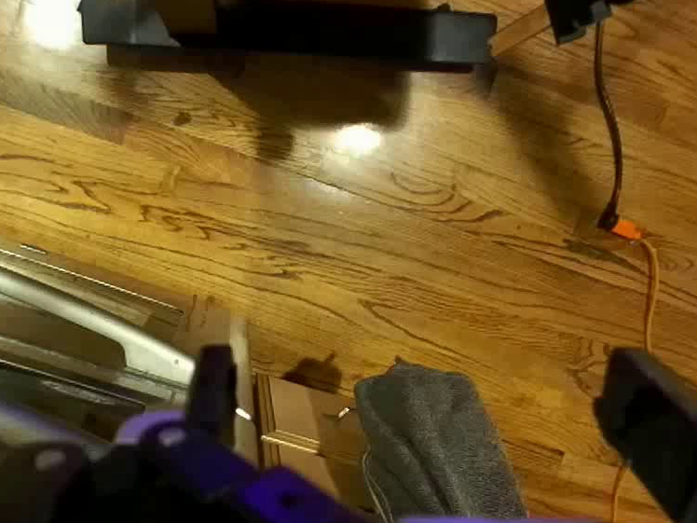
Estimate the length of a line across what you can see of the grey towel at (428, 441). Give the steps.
Actual size: about 14.6 cm
Opposite edges: (368, 449), (496, 434)
Apparent size = sqrt((496 - 368)^2 + (449 - 434)^2) = 129 px
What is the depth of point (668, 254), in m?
1.300
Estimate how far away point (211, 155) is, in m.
1.209
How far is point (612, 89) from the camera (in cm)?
123.6
